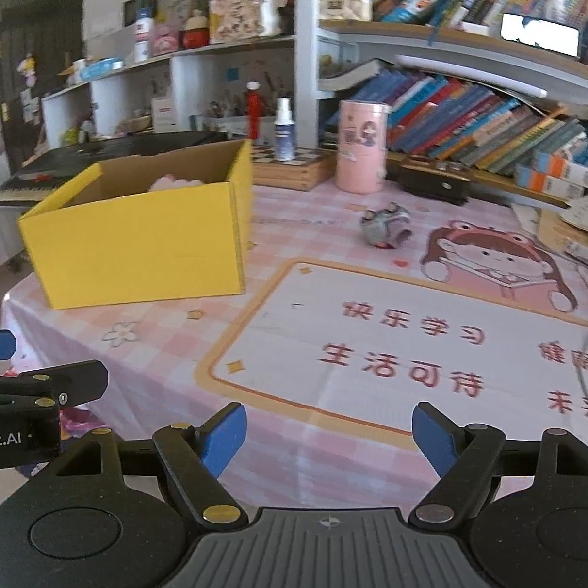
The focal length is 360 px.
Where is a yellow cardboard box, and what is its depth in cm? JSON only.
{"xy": [142, 253], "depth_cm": 30.8}
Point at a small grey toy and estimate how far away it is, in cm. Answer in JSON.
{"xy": [386, 225], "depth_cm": 41.6}
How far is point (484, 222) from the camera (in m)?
0.535
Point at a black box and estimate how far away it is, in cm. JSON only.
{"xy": [434, 179], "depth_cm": 57.7}
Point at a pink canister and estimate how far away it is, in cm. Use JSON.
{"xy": [363, 145], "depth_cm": 54.4}
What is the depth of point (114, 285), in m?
0.324
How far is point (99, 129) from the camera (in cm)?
91.0
